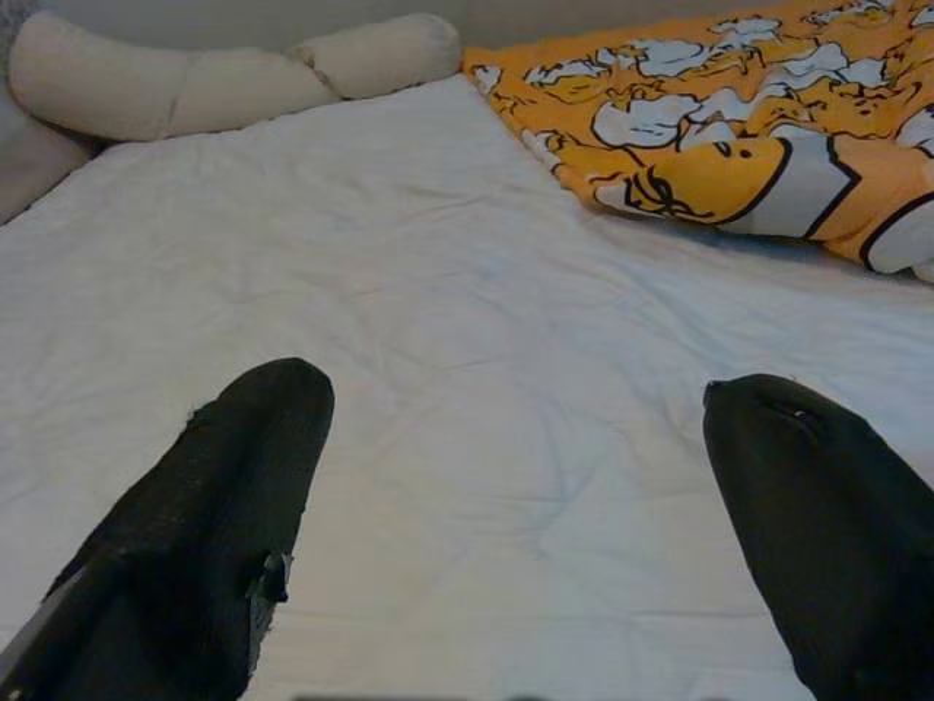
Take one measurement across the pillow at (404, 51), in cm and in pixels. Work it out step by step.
Physical size ≈ 26.0 cm
Edge pixels: (318, 74), (458, 37)
Size in pixels = sqrt((458 - 318)^2 + (74 - 37)^2) = 145 px
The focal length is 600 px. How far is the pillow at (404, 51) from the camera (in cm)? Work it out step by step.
Distance from the camera = focal length * physical size / size in pixels = 600 * 26.0 / 145 = 107.6 cm
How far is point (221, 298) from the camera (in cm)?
55.1
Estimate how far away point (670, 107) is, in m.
0.734
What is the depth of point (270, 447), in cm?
7.6
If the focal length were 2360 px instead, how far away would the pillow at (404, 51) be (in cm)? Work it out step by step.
Distance from the camera = focal length * physical size / size in pixels = 2360 * 26.0 / 145 = 423.2 cm
